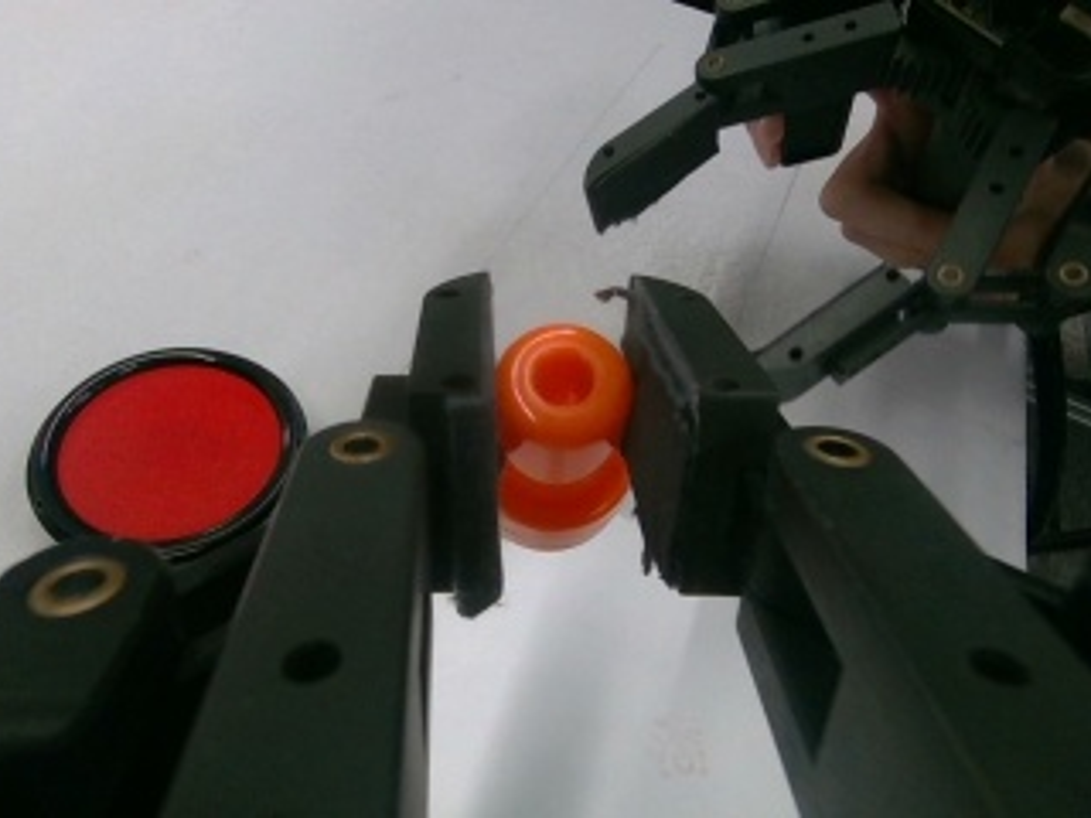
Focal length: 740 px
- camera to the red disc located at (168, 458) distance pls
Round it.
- about 0.19m
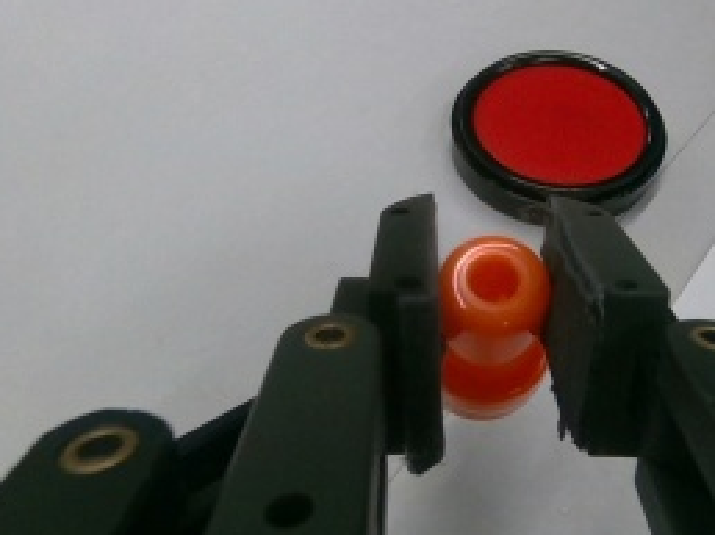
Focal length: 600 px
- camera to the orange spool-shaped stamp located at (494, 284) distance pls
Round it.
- about 0.11m
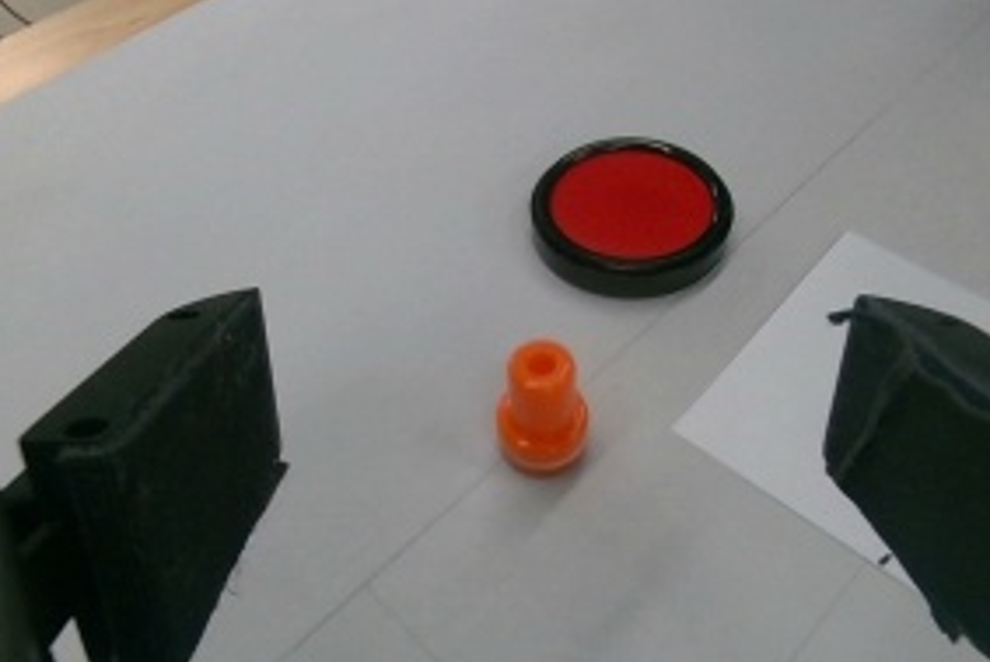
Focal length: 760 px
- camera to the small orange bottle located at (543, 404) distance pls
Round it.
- about 0.20m
